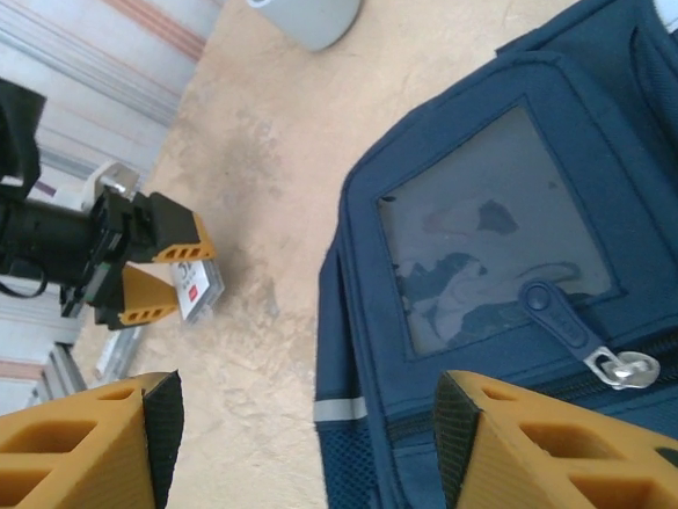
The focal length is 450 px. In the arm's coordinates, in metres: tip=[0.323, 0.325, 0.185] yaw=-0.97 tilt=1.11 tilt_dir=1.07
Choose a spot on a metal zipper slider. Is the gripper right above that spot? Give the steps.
Metal zipper slider: pixel (622, 370)
Spot straight below the gripper: (560, 430)
Error right in the image ≈ 0.042 m
Error up in the image ≈ 0.012 m
Image right, in the arm's axes = (cos(yaw), sin(yaw)) = (cos(-0.97), sin(-0.97)) = (0.565, -0.825)
Image up, in the arm's axes = (-sin(yaw), cos(yaw)) = (0.825, 0.565)
Move = error right · image right + error up · image up = 0.042 · (0.565, -0.825) + 0.012 · (0.825, 0.565) = (0.034, -0.028) m
New position = tip + move = (0.323, 0.325) + (0.034, -0.028) = (0.357, 0.297) m
Distance to move = √(0.034² + (-0.028)²) = 0.044 m
Lined up (within 0.02 m)? 0.044 ≥ 0.02, so no
